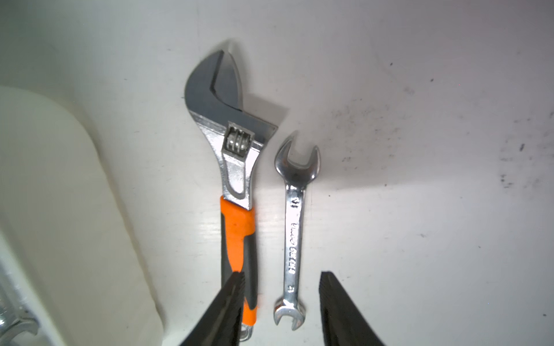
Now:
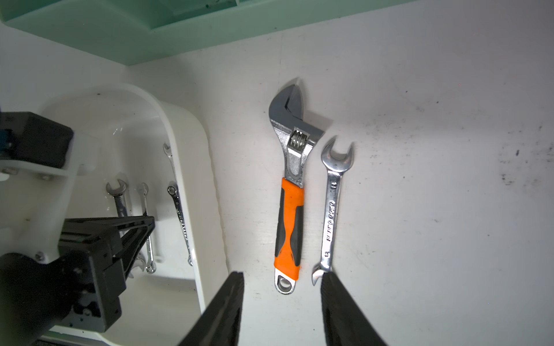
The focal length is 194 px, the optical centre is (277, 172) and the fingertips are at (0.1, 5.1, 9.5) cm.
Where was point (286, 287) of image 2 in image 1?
[241, 331]
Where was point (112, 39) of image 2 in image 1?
out of view
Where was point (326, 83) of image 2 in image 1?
[275, 50]
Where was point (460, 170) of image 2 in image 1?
[454, 172]
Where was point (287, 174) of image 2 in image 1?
[227, 192]
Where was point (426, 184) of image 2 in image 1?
[413, 192]
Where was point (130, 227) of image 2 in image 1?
out of view
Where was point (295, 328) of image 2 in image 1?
out of view
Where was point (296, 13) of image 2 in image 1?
out of view
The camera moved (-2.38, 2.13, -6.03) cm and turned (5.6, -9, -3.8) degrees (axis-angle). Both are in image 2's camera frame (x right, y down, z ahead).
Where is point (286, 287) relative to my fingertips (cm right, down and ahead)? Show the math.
Same point in image 1: (241, 331)
Lens distortion: small
With the camera's turn undone = (241, 331) rotated by (-5.6, 9, 3.8) degrees = (258, 359)
Parallax in y = 359 - 287 = 72 px
Pixels from centre = 359 - 172 = 187 px
Depth = (focal length · move down - pixels from centre · move ahead) / parallax = (194 · 2.13 - 187 · (-6.03)) / 72 = (413.22 - (-1127.61)) / 72 = 1540.83 / 72 = 21.4 cm
Right of the camera ≈ 0.9 cm
Down from the camera ≈ 11.8 cm
From the fingertips = (right, down, depth) - fingertips = (0.9, 11.8, 21.4) - (0.1, 5.1, 9.5) = (0.8, 6.7, 11.9) cm
Between the fingers? no
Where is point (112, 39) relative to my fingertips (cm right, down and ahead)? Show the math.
Same point in image 1: out of view, so can't triangulate
Depth ≈ 16.9 cm
Right of the camera ≈ -14.5 cm
Down from the camera ≈ -10.8 cm
From the fingertips = (right, down, depth) - fingertips = (-14.5, -10.8, 16.9) - (0.1, 5.1, 9.5) = (-14.6, -15.9, 7.4) cm
Between the fingers? no
